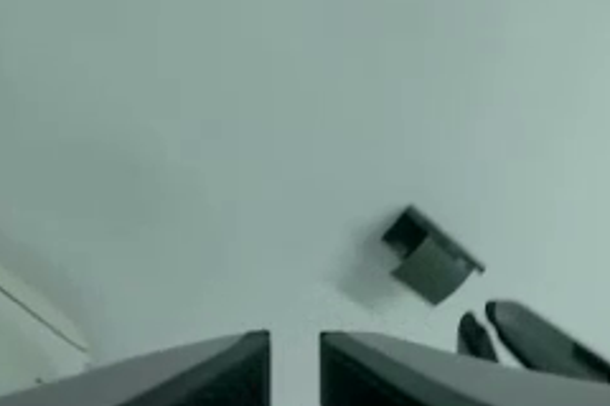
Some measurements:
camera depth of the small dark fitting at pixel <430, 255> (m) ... 0.70
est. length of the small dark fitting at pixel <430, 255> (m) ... 0.19
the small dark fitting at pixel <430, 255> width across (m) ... 0.12
